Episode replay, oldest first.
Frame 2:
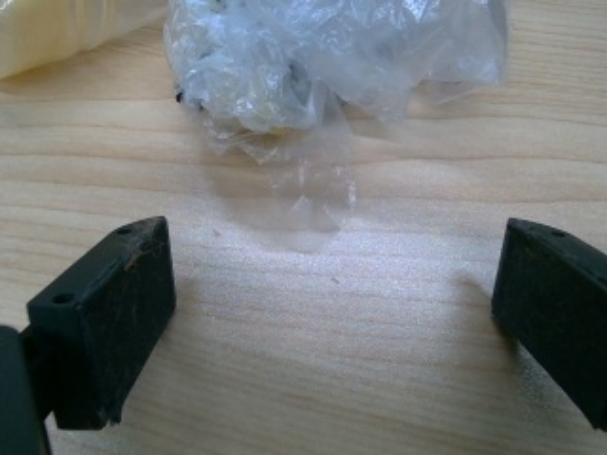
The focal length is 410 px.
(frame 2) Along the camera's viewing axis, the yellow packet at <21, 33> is 109 millimetres out.
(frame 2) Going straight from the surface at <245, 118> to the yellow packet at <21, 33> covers 68 millimetres.
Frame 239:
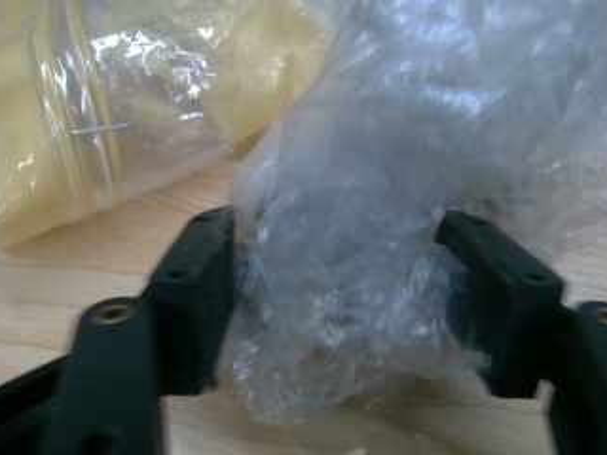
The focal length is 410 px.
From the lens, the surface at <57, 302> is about 111 millimetres away.
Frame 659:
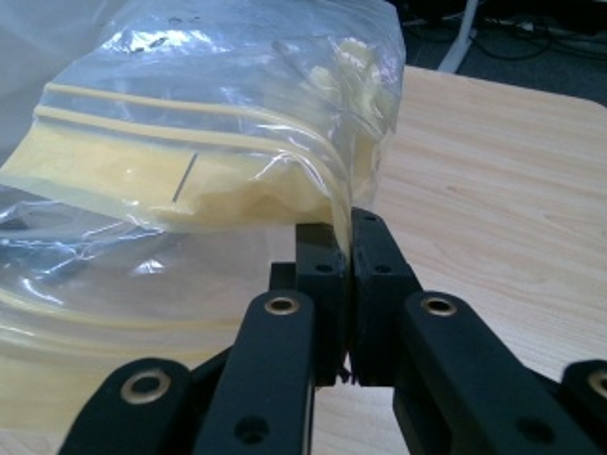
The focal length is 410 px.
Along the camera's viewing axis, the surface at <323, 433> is 229 millimetres out.
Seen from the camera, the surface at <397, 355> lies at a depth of 79 millimetres.
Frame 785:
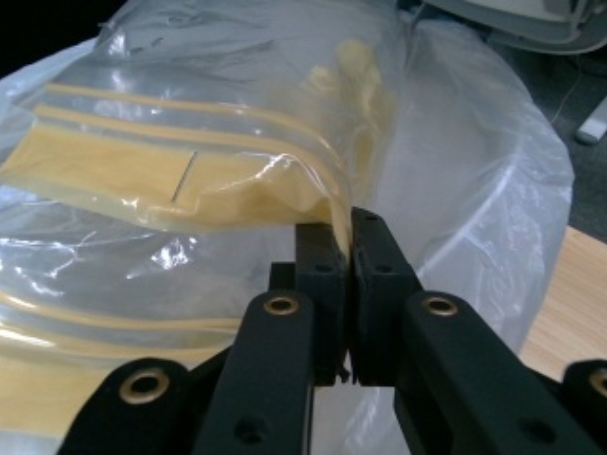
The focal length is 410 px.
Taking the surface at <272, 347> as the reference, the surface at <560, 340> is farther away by 281 millimetres.
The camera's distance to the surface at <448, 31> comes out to 183 millimetres.
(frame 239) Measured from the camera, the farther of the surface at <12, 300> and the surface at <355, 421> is the surface at <12, 300>.
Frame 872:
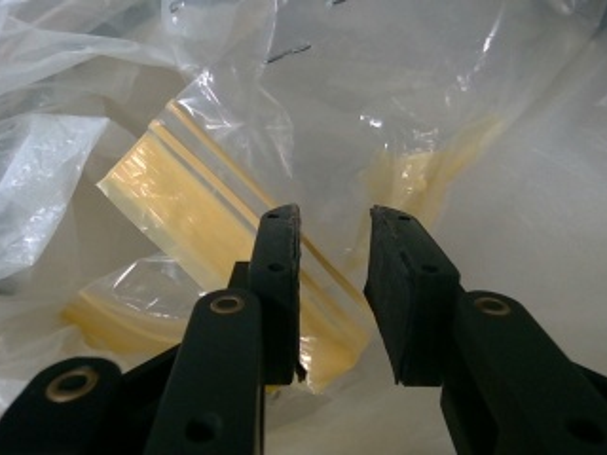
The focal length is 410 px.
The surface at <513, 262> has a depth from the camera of 153 millimetres.
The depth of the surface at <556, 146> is 151 millimetres.
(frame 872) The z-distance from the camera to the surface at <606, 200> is 141 millimetres.
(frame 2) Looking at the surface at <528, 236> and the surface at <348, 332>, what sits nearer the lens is the surface at <528, 236>.
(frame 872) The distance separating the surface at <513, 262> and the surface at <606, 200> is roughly 36 millimetres.
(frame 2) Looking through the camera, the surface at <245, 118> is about 99 millimetres away.
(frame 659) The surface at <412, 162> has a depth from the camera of 365 millimetres.
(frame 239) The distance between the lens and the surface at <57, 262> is 115 millimetres.
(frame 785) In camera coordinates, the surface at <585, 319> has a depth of 352 millimetres.
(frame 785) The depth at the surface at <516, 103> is 157 millimetres.
